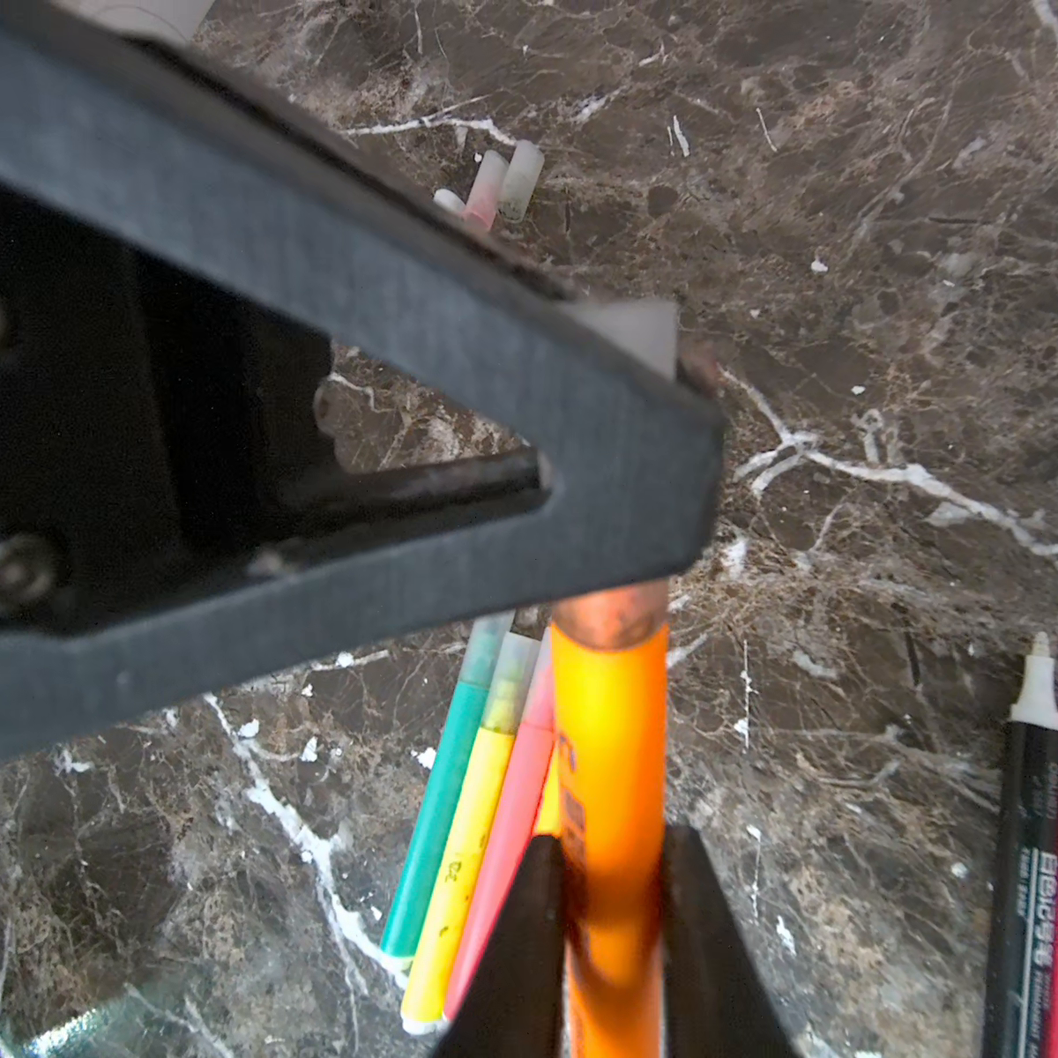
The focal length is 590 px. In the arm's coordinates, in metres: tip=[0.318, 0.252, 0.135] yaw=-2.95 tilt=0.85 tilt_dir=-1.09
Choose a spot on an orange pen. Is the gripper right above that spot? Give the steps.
Orange pen: pixel (607, 733)
Where the gripper would land: (616, 864)
Error right in the image ≈ 0.007 m
Error up in the image ≈ 0.018 m
Image right, in the arm's axes = (cos(yaw), sin(yaw)) = (cos(-2.95), sin(-2.95)) = (-0.982, -0.190)
Image up, in the arm's axes = (-sin(yaw), cos(yaw)) = (0.190, -0.982)
Move = error right × image right + error up × image up = 0.007 × (-0.982, -0.190) + 0.018 × (0.190, -0.982) = (-0.003, -0.019) m
Goal = tip + move = (0.318, 0.252) + (-0.003, -0.019) = (0.315, 0.233) m
Distance to move = √((-0.003)² + (-0.019)²) = 0.019 m
Lined up (within 0.02 m)? 0.019 < 0.02, so yes
